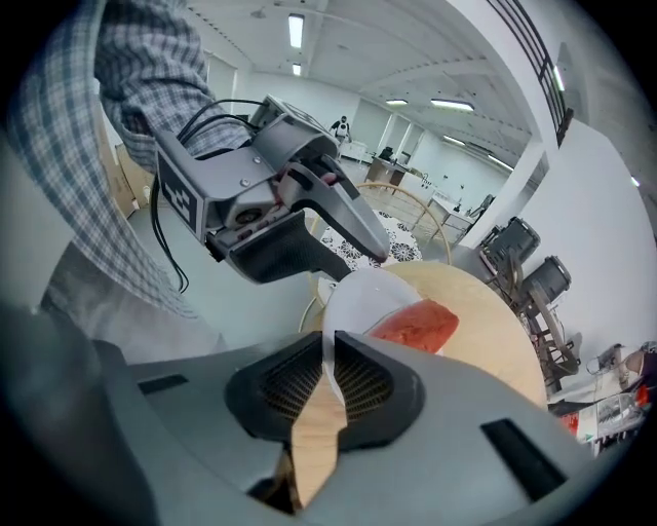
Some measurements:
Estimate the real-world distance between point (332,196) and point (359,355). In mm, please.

roughly 111 millimetres

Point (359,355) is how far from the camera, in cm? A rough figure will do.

It's 6 centimetres away.

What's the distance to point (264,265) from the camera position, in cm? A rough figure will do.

Its depth is about 13 centimetres.

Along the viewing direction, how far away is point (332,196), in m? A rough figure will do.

Approximately 0.12 metres.

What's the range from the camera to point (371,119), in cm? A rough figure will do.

About 412 centimetres.

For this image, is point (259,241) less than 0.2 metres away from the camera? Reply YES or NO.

YES

